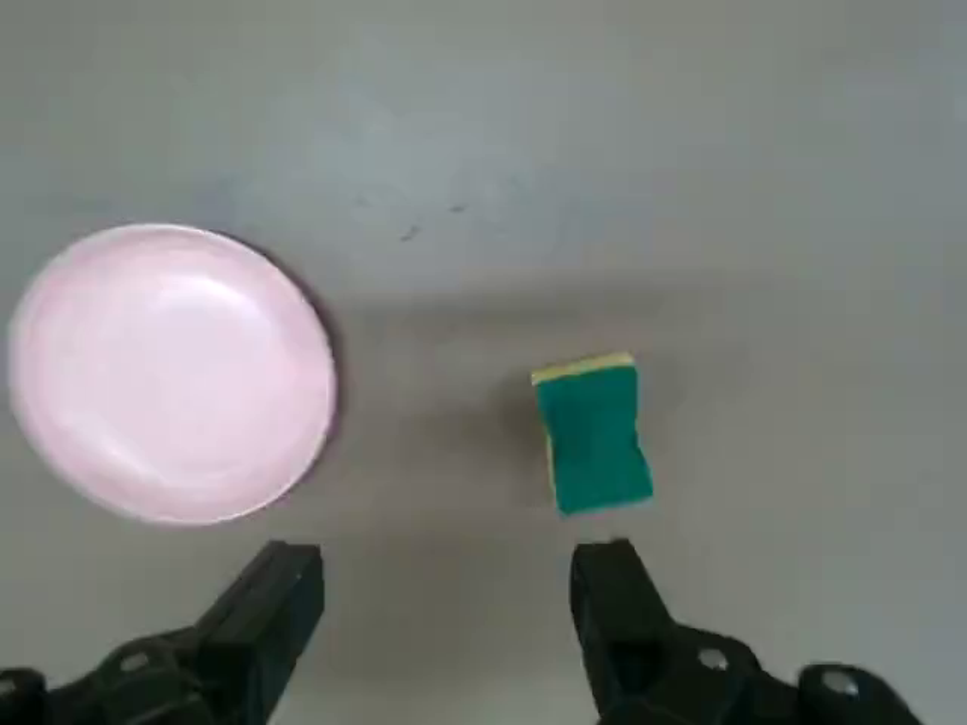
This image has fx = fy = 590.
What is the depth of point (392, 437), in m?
0.417
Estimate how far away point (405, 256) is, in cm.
38.9
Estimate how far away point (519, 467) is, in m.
0.428
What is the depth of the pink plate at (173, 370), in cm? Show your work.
Physical size ≈ 20.7 cm
Edge pixels: (11, 374), (334, 374)
Apparent size = 334 − 11 = 323 px
Distance from the camera = focal length × physical size ÷ apparent size = 590 × 20.7 ÷ 323 = 37.8 cm
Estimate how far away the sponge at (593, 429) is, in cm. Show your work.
Physical size ≈ 10.5 cm
Edge pixels: (581, 361), (608, 506)
Apparent size = √((608 − 581)² + (506 − 361)²) = 147 px
Distance from the camera = focal length × physical size ÷ apparent size = 590 × 10.5 ÷ 147 = 42.1 cm
